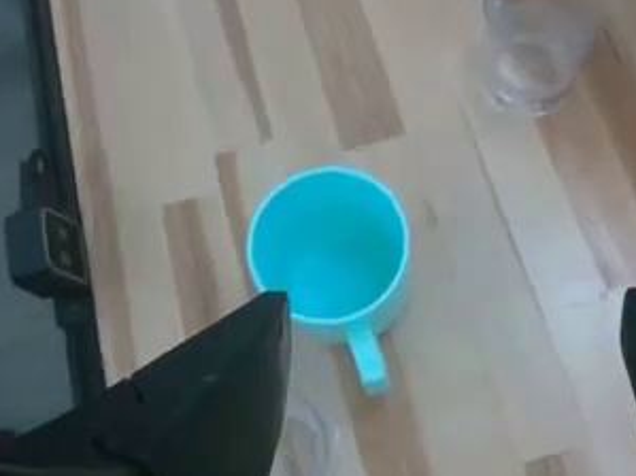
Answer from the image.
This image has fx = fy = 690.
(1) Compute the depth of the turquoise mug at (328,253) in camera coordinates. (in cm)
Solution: 42.7 cm.
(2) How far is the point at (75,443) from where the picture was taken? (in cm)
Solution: 6.5 cm.
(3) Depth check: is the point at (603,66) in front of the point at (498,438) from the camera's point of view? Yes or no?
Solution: No.
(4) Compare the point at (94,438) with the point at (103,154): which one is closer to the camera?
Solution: The point at (94,438).
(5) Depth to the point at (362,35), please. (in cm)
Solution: 50.6 cm.
